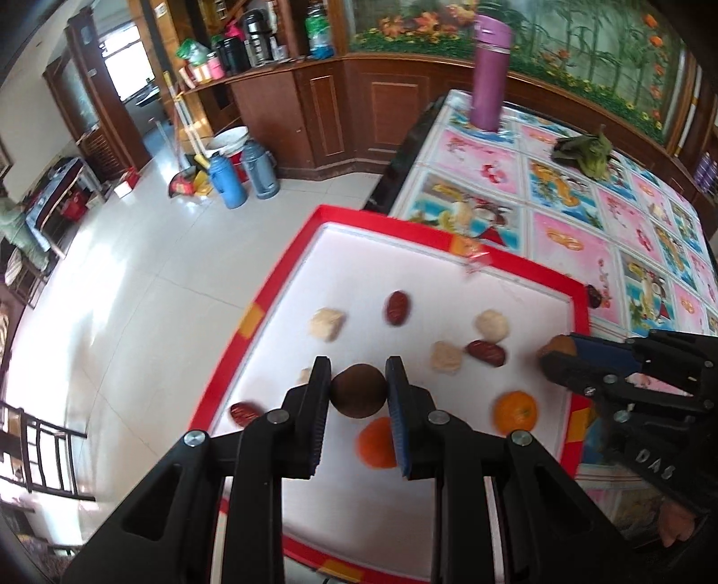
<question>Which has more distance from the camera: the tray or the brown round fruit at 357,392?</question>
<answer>The tray, it's more distant.</answer>
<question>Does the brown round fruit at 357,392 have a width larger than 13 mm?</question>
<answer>Yes.</answer>
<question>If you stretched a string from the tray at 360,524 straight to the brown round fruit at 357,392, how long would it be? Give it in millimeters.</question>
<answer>Looks like 115 mm.</answer>
